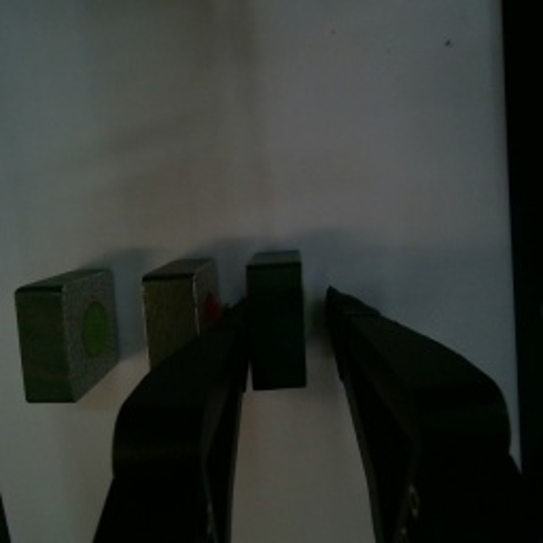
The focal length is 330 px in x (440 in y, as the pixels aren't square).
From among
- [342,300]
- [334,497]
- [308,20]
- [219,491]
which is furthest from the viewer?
[334,497]

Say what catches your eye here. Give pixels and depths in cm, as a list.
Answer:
- end block [64,340]: 13.1 cm
- dark green sushi block [276,323]: 12.7 cm

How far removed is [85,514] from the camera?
180 mm

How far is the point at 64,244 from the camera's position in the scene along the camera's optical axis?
16.5 cm

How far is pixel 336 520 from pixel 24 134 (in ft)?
0.699

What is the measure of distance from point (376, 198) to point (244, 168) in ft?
0.204

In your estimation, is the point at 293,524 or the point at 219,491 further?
the point at 293,524

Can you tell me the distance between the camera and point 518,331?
0.498ft

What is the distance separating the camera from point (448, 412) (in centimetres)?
7.1

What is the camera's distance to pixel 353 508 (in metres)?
0.169

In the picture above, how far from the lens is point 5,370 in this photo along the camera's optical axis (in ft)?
0.572

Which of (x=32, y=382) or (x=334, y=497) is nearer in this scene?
(x=32, y=382)

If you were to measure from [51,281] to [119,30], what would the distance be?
3.59 inches

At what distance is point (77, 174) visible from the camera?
0.161m

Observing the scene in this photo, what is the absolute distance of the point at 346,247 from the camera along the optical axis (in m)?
0.157

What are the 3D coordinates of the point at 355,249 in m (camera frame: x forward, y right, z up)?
(0.157, 0.039, 0.008)

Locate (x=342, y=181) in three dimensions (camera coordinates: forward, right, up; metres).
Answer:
(0.154, 0.032, 0.032)

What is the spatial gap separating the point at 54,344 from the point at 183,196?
0.235 ft
